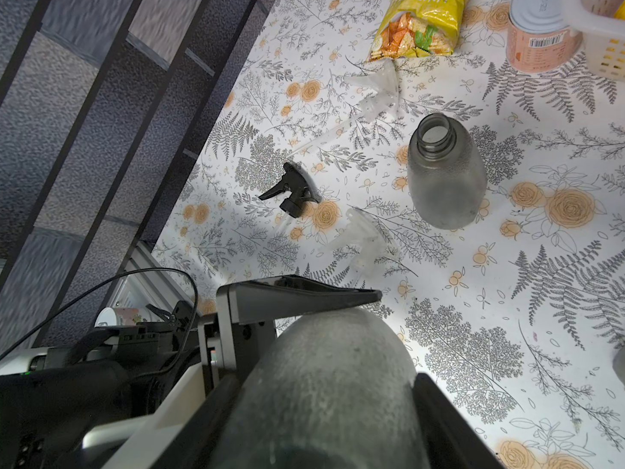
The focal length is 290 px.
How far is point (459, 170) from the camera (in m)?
0.243
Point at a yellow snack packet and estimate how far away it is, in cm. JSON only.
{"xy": [420, 25], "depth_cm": 38.2}
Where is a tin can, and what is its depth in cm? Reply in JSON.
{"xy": [543, 43], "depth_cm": 30.4}
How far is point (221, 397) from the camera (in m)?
0.083
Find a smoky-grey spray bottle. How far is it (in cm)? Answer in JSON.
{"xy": [445, 166], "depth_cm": 23.8}
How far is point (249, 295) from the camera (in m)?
0.152
